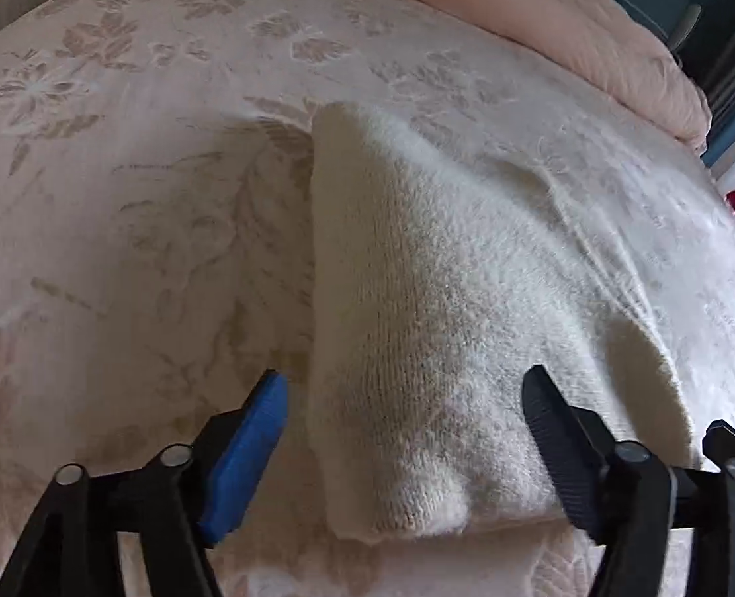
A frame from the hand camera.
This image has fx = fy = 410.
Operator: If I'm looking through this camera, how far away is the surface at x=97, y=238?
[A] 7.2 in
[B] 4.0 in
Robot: A
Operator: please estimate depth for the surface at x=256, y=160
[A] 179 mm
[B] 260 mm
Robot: B
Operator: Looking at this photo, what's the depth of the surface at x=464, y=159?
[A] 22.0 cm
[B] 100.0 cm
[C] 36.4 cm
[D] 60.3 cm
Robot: C
